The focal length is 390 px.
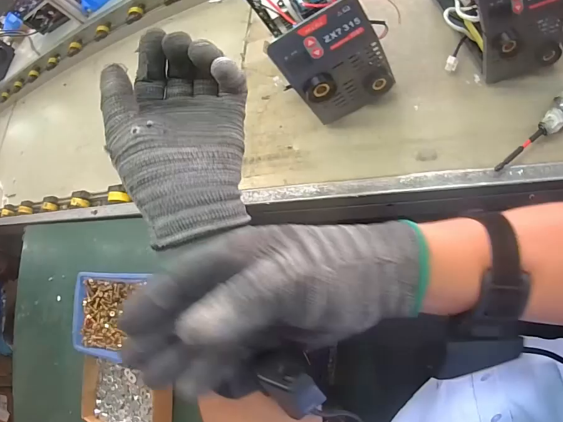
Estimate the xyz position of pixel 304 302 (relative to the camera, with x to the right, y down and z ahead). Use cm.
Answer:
(1.1, 4.6, 18.7)

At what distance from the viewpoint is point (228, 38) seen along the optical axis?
2.479ft

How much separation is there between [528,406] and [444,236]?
0.625ft

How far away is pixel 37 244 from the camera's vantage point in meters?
0.75

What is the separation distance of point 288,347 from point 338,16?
0.33 meters

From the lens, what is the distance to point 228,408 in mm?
254

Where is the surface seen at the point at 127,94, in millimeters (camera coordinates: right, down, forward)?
(-108, -81, 245)

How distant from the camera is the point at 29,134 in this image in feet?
3.64

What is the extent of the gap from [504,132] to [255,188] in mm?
343

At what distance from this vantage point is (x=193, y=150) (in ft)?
0.78

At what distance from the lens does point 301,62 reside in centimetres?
40.0

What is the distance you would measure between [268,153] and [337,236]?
1.156 feet

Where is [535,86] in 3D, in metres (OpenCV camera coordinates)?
(0.328, -0.160, 0.398)

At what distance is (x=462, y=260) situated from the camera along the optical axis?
20.4 centimetres

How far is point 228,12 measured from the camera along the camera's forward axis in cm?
76.9

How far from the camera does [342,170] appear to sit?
0.49 meters

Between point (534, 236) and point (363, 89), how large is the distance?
318 mm
